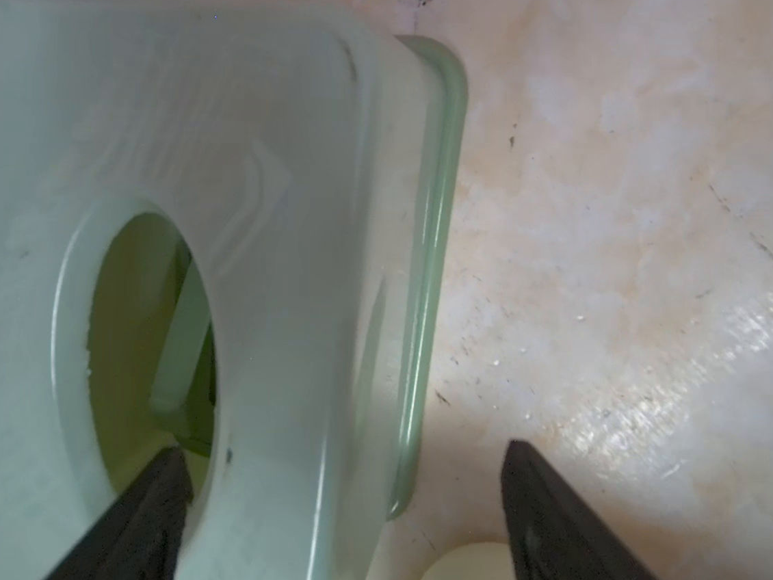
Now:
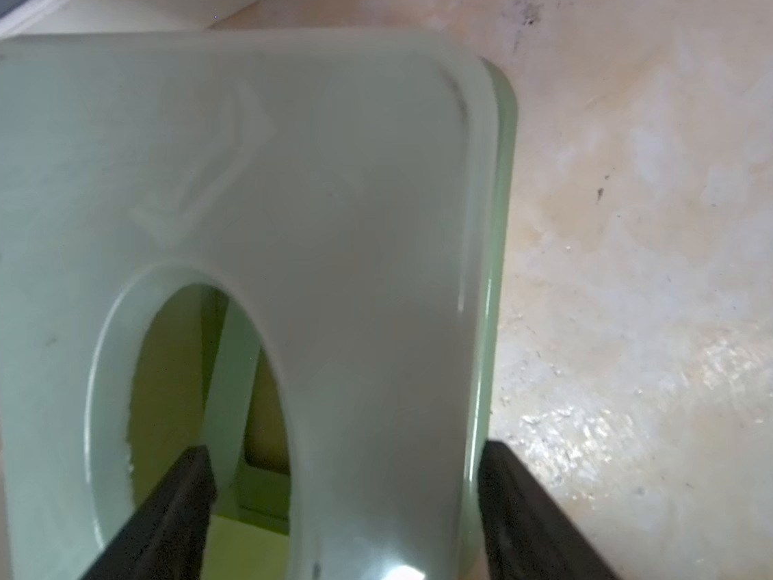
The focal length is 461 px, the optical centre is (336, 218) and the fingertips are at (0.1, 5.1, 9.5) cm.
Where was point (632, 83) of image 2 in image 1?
[519, 37]
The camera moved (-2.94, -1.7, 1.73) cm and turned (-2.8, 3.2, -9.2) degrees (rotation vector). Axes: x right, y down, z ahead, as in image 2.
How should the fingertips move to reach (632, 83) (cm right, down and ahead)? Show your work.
Same point in image 1: (519, 37)
Lens distortion: small
With the camera's turn undone = (519, 37) rotated by (2.8, -3.2, 9.2) degrees = (521, 45)
Parallax in x = 521 − 632 = -111 px
Pixels from centre = 521 − 336 = 185 px
Depth = (focal length × move right − pixels from centre × move ahead) / parallax = (461 × (-2.94) − 185 × 1.73) / (-111) = (-1355.34 − 320.05) / (-111) = -1675.39 / (-111) = 15.1 cm
Right of the camera ≈ 9.7 cm
Down from the camera ≈ -4.1 cm
From the fingertips = (right, down, depth) − fingertips = (9.7, -4.1, 15.1) − (0.1, 5.1, 9.5) = (9.6, -9.2, 5.6) cm
Would the fingertips close on that exact spot? no
